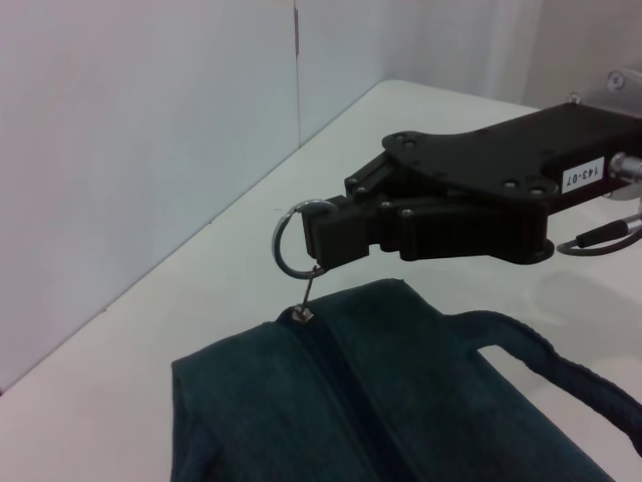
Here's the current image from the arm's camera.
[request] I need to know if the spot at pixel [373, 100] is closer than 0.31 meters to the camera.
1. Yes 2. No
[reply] 2
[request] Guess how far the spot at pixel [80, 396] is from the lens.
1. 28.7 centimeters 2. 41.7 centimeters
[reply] 2
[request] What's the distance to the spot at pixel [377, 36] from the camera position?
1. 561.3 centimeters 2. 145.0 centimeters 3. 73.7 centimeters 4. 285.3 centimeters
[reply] 3
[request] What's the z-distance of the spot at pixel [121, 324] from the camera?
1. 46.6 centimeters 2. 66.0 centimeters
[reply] 1
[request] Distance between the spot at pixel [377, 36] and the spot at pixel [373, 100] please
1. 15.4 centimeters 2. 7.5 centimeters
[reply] 2
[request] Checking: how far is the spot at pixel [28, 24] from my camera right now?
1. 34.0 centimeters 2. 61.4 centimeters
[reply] 1
